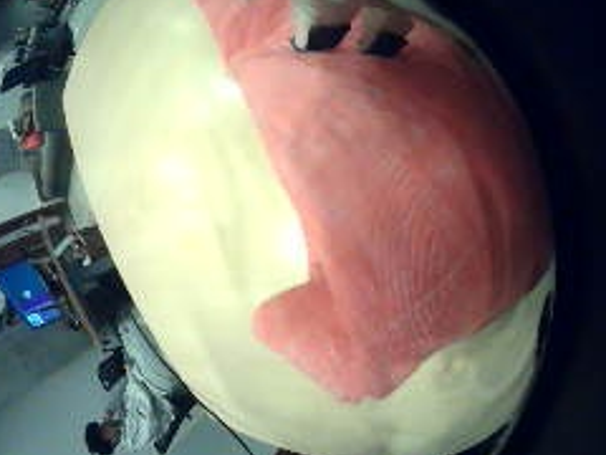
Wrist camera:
[request] In this picture, how far from the camera is the spot at <77, 211>, in meters? Just the number.
[reply] 1.662
[request] From the camera's point of view, is the spot at <210, 274> more than 0.2 m away? Write 1 for yes and 0 for no.
[reply] 0
[request] Measure the straight-line distance from the spot at <77, 211> to the spot at <94, 370>. (Unit: meters) Just the number.
[reply] 2.793
[request] Identify the one closer to the camera: the spot at <94, 370> or the spot at <140, 120>.
[reply] spot at <140, 120>
[request] Is the spot at <195, 436> further away from the camera than the spot at <167, 286>? Write 1 for yes and 0 for no.
[reply] 1
[request] what's the real distance the spot at <195, 436> to the spot at <140, 120>
(Unit: meters) Just the number.
[reply] 2.166
[request] What distance separates the spot at <104, 218> from the camera, in meters? Just the number.
[reply] 0.159
